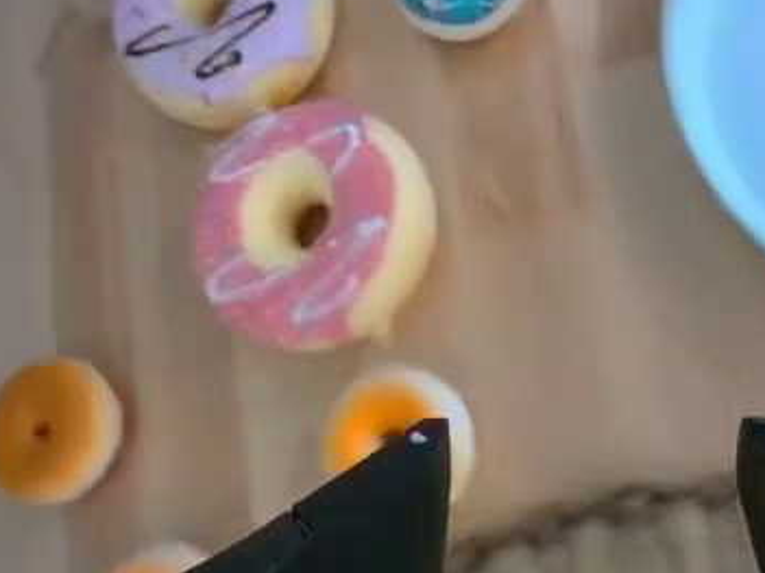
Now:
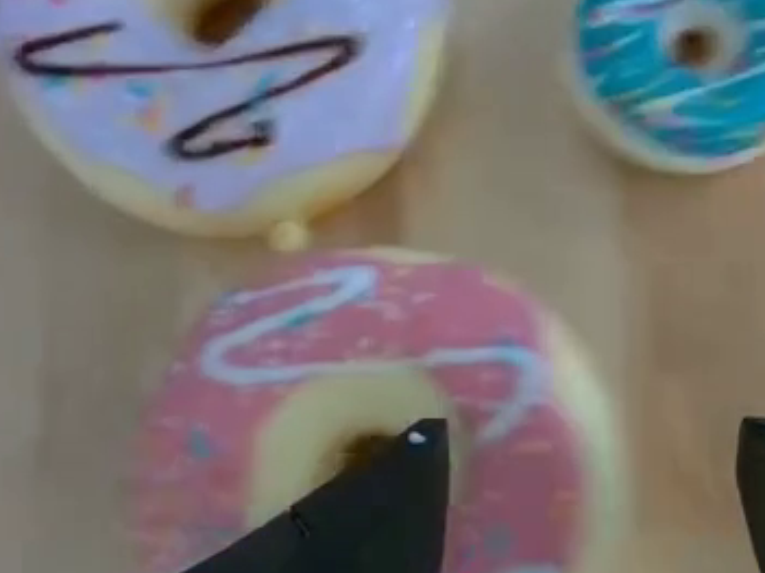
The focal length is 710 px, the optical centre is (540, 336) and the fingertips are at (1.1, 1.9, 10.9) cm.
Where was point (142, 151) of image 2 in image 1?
[183, 78]
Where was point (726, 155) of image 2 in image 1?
[482, 18]
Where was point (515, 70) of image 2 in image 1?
[378, 11]
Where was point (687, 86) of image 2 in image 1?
out of view
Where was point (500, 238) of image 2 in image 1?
[378, 99]
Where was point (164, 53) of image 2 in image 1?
[190, 32]
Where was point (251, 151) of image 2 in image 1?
[232, 68]
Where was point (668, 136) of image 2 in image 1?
[442, 16]
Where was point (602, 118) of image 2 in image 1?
[413, 17]
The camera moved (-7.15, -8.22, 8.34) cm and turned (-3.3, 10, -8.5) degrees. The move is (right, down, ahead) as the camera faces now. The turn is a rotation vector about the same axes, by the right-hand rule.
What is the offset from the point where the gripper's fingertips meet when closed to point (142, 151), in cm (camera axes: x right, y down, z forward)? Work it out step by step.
Match in image 1: (183, 78)
Lens distortion: small
With the camera's turn undone = (183, 78) rotated by (3.3, -10, 8.5) degrees = (52, -68)
Shift in y = -68 - 151 = -219 px
Pixels from centre = -68 - 336 = -404 px
Depth = (focal length * move down - pixels from centre * move ahead) / shift = (710 * (-8.22) - (-404) * 8.34) / (-219) = (-5836.2 - (-3369.36)) / (-219) = -2466.84 / (-219) = 11.3 cm
Right of the camera = (x - centre x) * depth / focal length = (142 - 540) * 11.3 / 710 = -6.3 cm
Down from the camera = (y - centre y) * depth / focal length = (151 - 336) * 11.3 / 710 = -2.9 cm
Offset = (right, down, depth) - fingertips = (-6.3, -2.9, 11.3) - (1.1, 1.9, 10.9) = (-7.4, -4.8, 0.4) cm
Is that point where the fingertips would close? no
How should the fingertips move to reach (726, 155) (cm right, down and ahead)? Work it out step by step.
Match in image 1: (482, 18)
Lens distortion: small
With the camera's turn undone = (482, 18) rotated by (3.3, -10, 8.5) degrees = (405, -56)
Shift in x = 405 - 726 = -321 px
Pixels from centre = 405 - 540 = -135 px
Depth = (focal length * move right - pixels from centre * move ahead) / shift = (710 * (-7.15) - (-135) * 8.34) / (-321) = (-5076.5 - (-1125.9)) / (-321) = -3950.6 / (-321) = 12.3 cm
Right of the camera = (x - centre x) * depth / focal length = (726 - 540) * 12.3 / 710 = 3.2 cm
Down from the camera = (y - centre y) * depth / focal length = (155 - 336) * 12.3 / 710 = -3.1 cm
Offset = (right, down, depth) - fingertips = (3.2, -3.1, 12.3) - (1.1, 1.9, 10.9) = (2.1, -5.0, 1.4) cm
Is that point where the fingertips would close? no
